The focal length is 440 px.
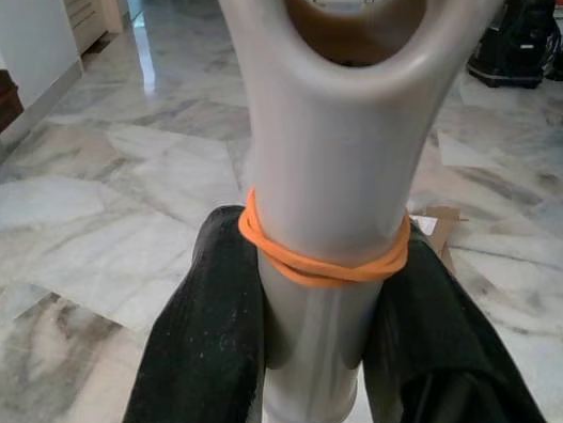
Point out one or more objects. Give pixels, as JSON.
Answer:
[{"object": "broom handle", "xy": [331, 210]}, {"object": "orange rubber band", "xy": [346, 273]}]

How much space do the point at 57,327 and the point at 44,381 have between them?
0.426 feet

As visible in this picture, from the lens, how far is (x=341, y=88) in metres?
0.06

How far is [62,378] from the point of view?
88.5 centimetres

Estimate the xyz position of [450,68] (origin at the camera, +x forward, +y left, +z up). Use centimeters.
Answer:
(6.6, -2.6, 2.2)

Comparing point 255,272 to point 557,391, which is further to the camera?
point 557,391

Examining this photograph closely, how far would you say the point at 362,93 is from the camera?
0.209 feet

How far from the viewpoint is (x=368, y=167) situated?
0.233 feet

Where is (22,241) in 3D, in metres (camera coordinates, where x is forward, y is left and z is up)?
(1.188, 0.710, -0.083)

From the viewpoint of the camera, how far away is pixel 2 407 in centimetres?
84.2

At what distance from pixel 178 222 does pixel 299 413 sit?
119.2cm

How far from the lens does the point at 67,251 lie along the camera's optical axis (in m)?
1.16

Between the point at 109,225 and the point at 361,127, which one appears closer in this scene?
the point at 361,127

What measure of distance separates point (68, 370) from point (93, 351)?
55 mm

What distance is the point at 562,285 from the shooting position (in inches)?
42.11

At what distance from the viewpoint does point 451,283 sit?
8.0 centimetres

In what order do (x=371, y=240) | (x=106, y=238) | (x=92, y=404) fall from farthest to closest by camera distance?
(x=106, y=238)
(x=92, y=404)
(x=371, y=240)
